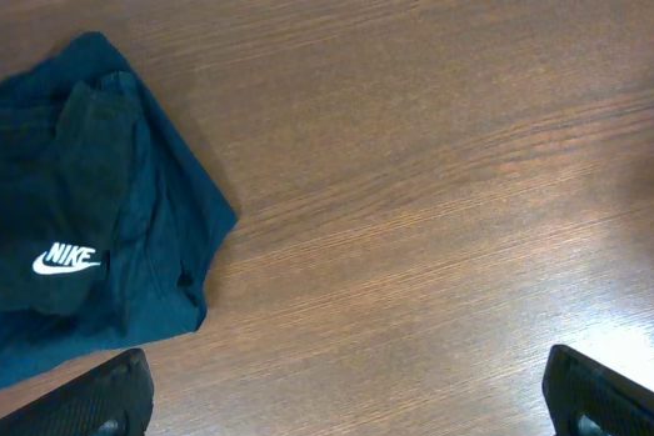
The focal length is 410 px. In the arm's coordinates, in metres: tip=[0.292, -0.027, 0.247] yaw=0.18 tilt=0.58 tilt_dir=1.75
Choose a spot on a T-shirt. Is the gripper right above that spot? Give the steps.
T-shirt: at (93, 225)
Going straight down, the gripper lands at: (349, 302)
Offset right in the picture ≈ -0.191 m
Offset up in the picture ≈ 0.057 m
Picture right, in the arm's axes = (cos(yaw), sin(yaw)) = (cos(0.18), sin(0.18)) = (0.984, 0.179)
Picture up, in the arm's axes = (-sin(yaw), cos(yaw)) = (-0.179, 0.984)
Move = offset right × picture right + offset up × picture up = -0.191 × (0.984, 0.179) + 0.057 × (-0.179, 0.984) = (-0.198, 0.022) m
New position = tip + move = (0.292, -0.027) + (-0.198, 0.022) = (0.094, -0.005) m
Length of the move = √((-0.198)² + 0.022²) = 0.199 m
Lined up (within 0.02 m)? 0.199 ≥ 0.02, so no
